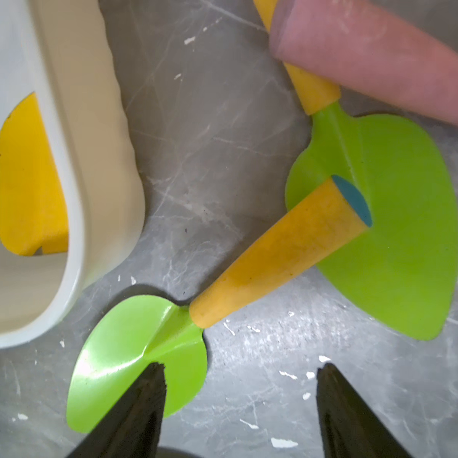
**Measure the sideways offset of the purple shovel at x=347, y=40 from the jaws.**
right 0.038 metres

**In the wrist camera image, what side-to-side and up-down translation aligns the tool tip with the yellow handle at x=321, y=224?**
right 0.035 metres, up 0.043 metres

**Is the purple shovel at x=347, y=40 beyond where the jaws end up after a 0.02 metres advance along their pointing direction? Answer yes or no.**
yes

